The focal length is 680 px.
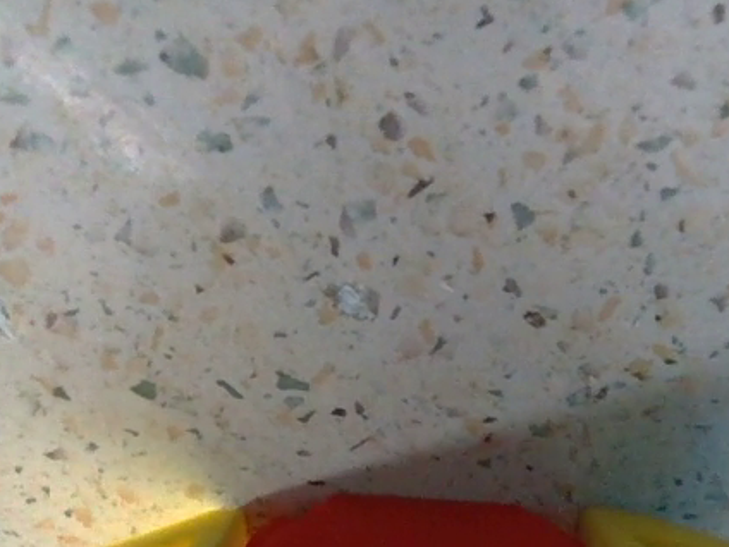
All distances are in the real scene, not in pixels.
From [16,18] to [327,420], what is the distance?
0.054 metres

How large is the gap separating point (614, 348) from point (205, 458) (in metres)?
0.053

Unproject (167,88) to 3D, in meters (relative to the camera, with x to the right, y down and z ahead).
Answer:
(-0.019, -0.018, 0.067)

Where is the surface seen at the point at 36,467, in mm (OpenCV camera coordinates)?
(-43, 25, 89)

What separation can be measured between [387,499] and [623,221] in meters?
0.047

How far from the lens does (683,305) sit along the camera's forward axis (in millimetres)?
74

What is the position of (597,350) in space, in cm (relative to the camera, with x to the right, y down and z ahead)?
(2.7, 0.9, 7.7)

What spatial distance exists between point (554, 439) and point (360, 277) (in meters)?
0.033

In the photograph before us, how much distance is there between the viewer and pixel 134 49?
6.5 cm

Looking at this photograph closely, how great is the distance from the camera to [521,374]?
79 mm

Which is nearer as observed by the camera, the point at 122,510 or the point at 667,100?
the point at 667,100

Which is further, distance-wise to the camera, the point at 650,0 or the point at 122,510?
the point at 122,510

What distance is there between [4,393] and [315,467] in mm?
39

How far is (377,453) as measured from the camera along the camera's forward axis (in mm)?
85

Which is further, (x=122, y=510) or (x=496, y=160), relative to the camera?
(x=122, y=510)

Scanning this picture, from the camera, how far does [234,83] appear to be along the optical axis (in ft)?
0.217

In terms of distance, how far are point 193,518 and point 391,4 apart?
2.57 inches

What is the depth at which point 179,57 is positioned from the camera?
65 millimetres

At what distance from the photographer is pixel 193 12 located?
6.4 centimetres

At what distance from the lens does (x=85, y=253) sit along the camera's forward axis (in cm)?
7.5

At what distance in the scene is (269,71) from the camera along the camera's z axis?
0.215 feet
